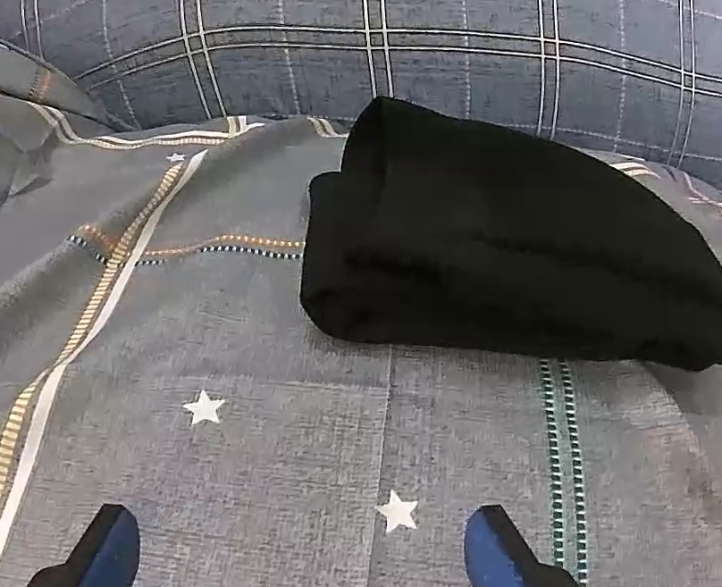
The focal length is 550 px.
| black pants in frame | yes |
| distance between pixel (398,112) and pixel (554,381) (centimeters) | 15.7 |
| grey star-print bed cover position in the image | (217,482) |
